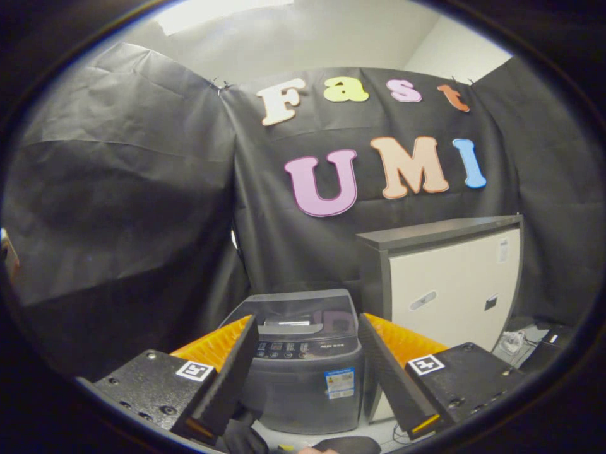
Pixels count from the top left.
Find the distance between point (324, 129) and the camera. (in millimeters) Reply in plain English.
In camera coordinates, point (324, 129) has a depth of 535 millimetres.
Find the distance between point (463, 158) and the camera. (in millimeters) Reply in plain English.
In camera coordinates, point (463, 158) has a depth of 472 millimetres.
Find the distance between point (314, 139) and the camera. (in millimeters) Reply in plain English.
In camera coordinates, point (314, 139) has a depth of 536 millimetres.
